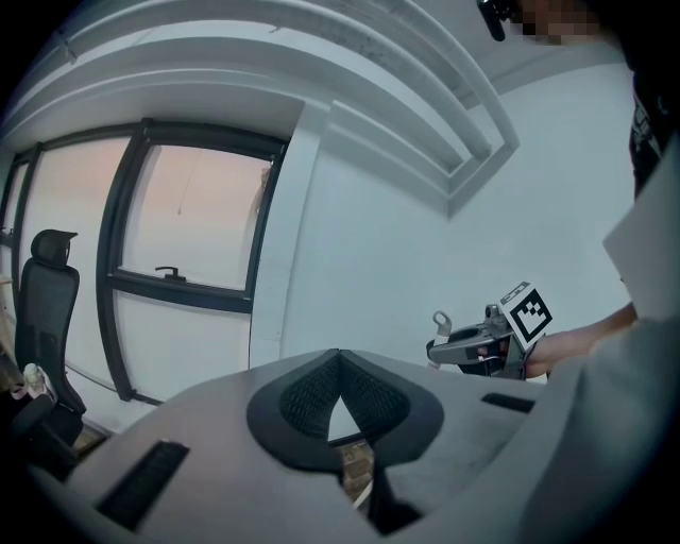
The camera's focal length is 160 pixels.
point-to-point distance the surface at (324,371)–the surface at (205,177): 1.00 metres
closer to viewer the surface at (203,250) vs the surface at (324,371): The surface at (324,371)
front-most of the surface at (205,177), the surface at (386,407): The surface at (386,407)
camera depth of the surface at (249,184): 0.71 metres
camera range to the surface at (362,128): 0.64 metres
